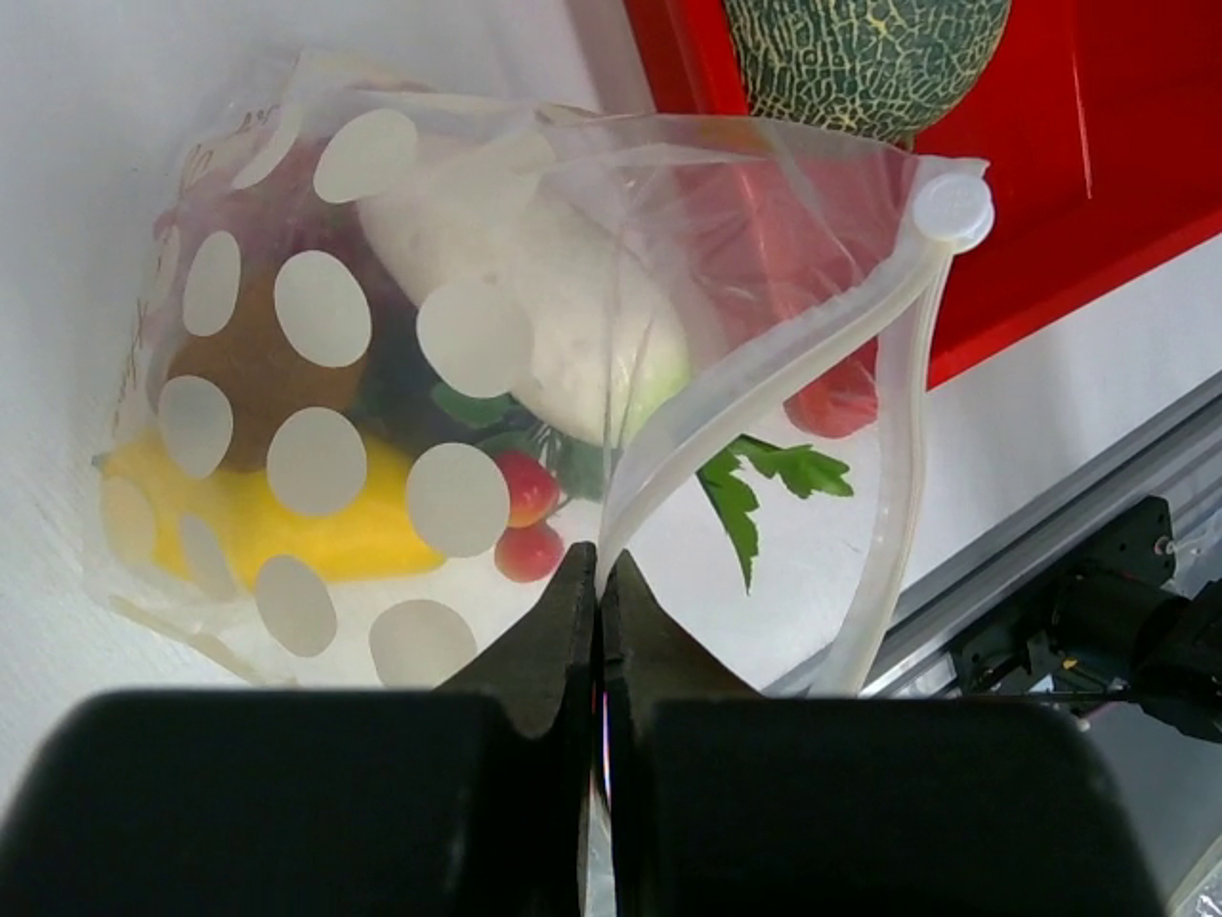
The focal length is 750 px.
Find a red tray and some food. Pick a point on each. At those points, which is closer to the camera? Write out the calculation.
Red tray: pixel (1093, 113), depth ≈ 41.4 cm
Food: pixel (863, 67), depth ≈ 24.1 cm
Depths: 24.1 < 41.4
Answer: food
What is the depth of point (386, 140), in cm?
19.7
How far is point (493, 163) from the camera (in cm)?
18.6
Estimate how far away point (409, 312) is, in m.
0.180
